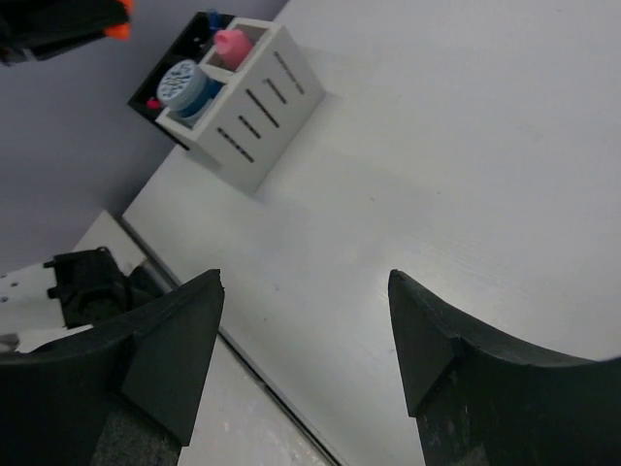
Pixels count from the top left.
Where is the pink jar left-right relative to the gripper fingers, and how far?
Left 4.2 inches

What's the horizontal offset of the blue-white tin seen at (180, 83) from the tool tip in this view?
Left 6.4 inches

sideways offset the white box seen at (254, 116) vs gripper
Left 3.2 inches

Robot, how far forward along the approach axis is the white box from your fingertips?
14.2 inches

